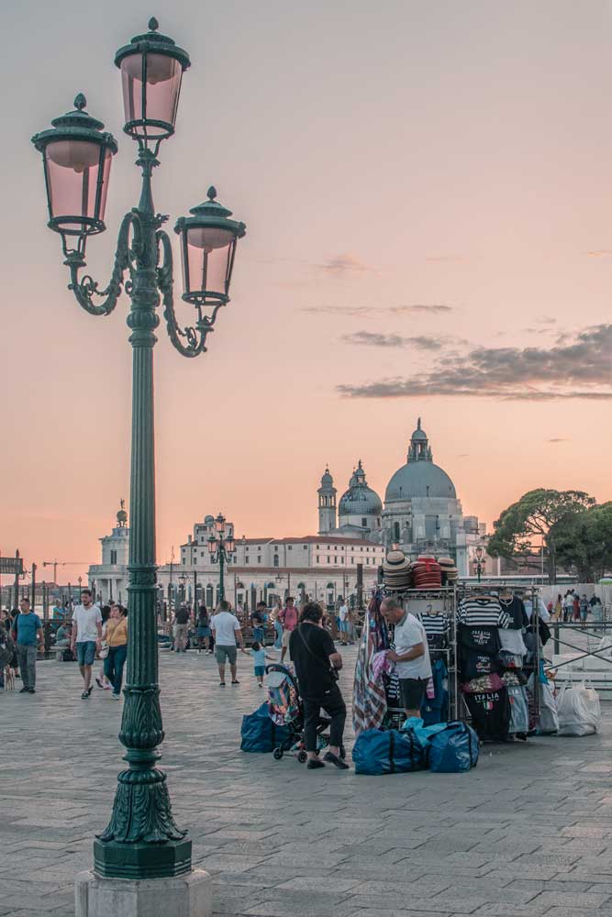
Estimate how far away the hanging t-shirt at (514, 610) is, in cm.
1176.6
